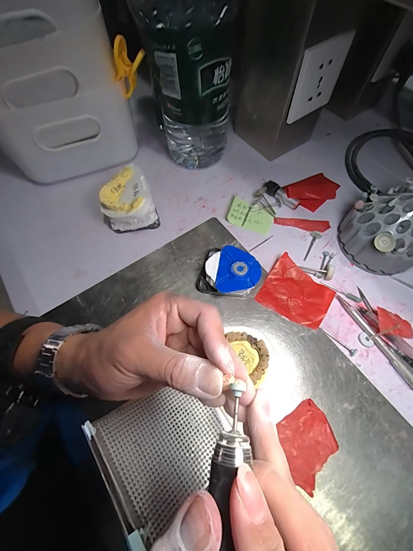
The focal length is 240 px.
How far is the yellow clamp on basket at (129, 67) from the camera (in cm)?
30.3
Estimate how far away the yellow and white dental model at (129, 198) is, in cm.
33.2
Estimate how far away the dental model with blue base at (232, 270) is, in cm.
30.5
